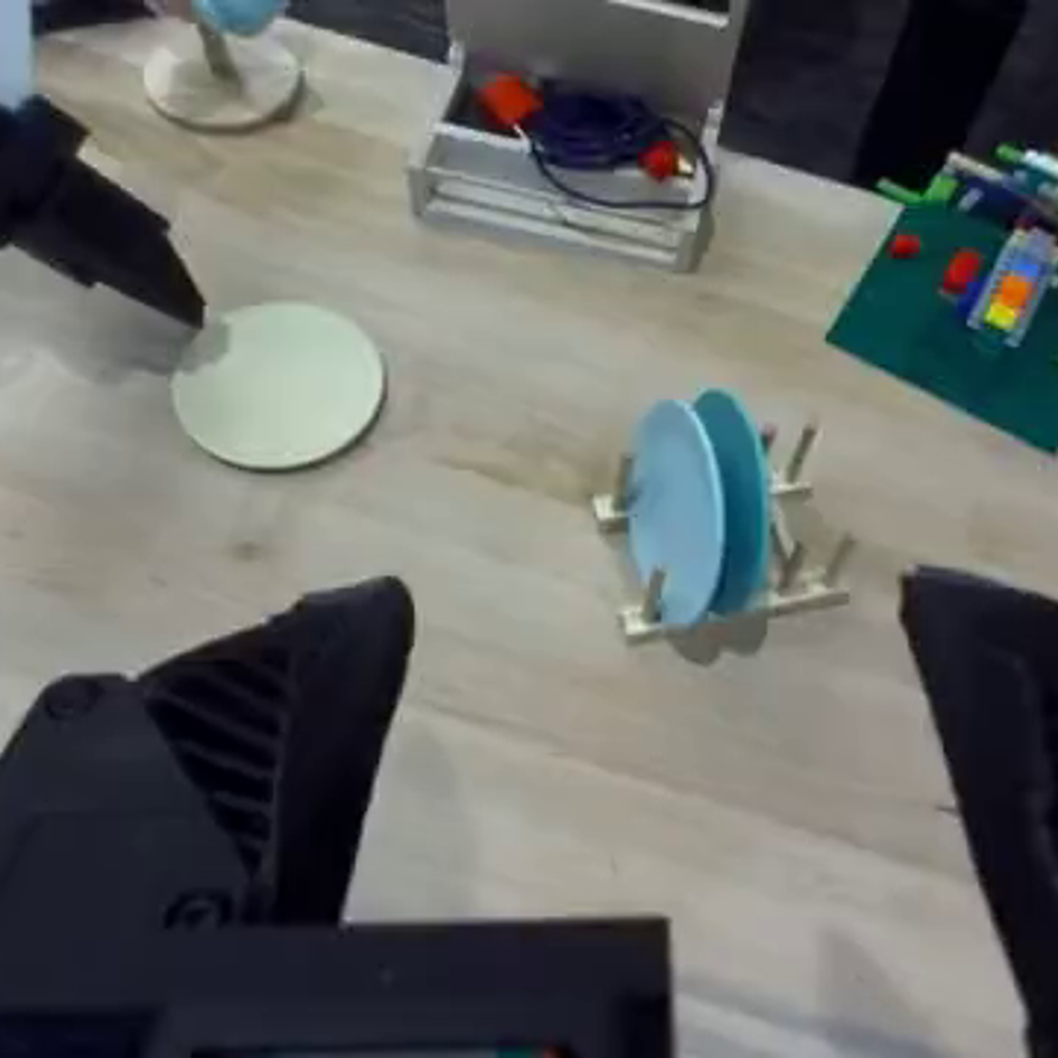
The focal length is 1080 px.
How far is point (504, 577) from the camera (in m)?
0.578
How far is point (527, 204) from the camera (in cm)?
69.5
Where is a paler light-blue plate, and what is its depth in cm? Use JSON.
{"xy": [674, 533], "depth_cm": 53.0}
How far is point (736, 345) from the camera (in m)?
0.677
